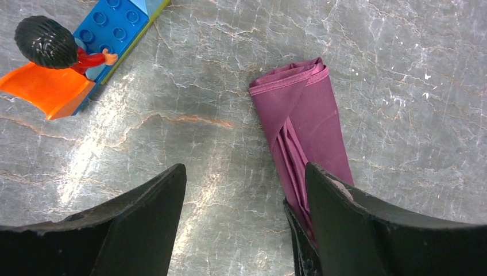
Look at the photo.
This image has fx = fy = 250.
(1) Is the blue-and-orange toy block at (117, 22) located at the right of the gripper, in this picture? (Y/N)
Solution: N
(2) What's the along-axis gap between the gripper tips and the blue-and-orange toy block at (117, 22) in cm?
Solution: 10.3 centimeters
